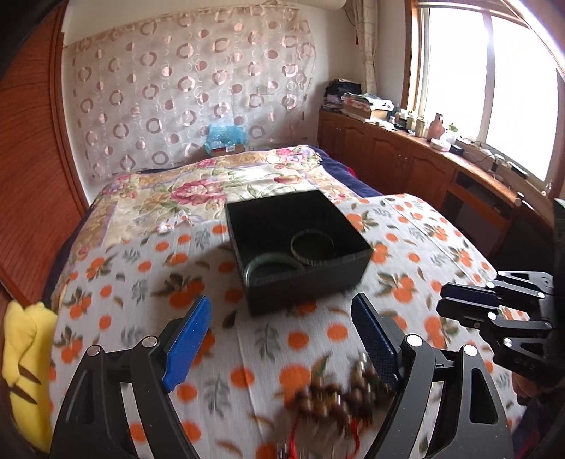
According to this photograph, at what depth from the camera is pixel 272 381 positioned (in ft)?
0.51

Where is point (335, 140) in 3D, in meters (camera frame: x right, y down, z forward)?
(0.512, -0.961, 1.897)

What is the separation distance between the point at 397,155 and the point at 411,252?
1341 mm

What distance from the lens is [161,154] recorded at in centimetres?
164.3

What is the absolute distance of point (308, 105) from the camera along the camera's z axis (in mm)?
1855

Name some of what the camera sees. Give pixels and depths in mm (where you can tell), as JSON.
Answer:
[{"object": "green jade bangle", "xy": [263, 266]}, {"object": "red tassel", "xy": [356, 434]}, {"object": "dark metal bangle", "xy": [313, 245]}, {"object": "floral quilt", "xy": [212, 187], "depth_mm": 1012}, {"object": "black open box", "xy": [311, 279], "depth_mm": 187}, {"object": "yellow plush toy", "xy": [21, 353]}]

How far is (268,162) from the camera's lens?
1254 millimetres

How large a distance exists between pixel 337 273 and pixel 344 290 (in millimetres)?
41

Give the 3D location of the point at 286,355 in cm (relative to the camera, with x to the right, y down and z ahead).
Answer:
(0.4, 10.3, 17.5)

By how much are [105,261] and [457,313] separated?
417 millimetres

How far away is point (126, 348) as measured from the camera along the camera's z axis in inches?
6.25

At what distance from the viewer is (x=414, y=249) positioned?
283 millimetres

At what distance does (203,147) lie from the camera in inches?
70.39

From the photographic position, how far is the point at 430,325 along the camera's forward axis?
0.19 meters

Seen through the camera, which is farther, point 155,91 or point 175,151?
point 175,151

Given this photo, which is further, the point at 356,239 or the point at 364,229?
the point at 364,229

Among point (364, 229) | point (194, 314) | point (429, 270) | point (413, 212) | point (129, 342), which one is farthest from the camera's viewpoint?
point (413, 212)

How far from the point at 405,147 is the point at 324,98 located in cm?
114.5
